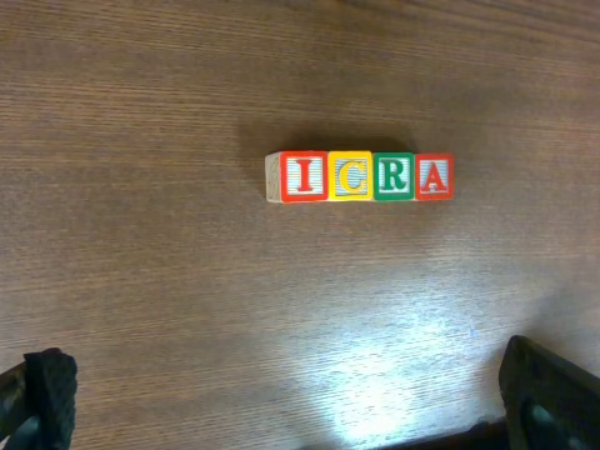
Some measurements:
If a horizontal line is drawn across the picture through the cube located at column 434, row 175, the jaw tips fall below it.
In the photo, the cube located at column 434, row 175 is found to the right of the gripper.
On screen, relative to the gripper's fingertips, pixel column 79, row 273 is higher.
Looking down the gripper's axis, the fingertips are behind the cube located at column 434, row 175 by 18.4 centimeters.
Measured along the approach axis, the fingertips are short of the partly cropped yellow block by 16.6 centimeters.
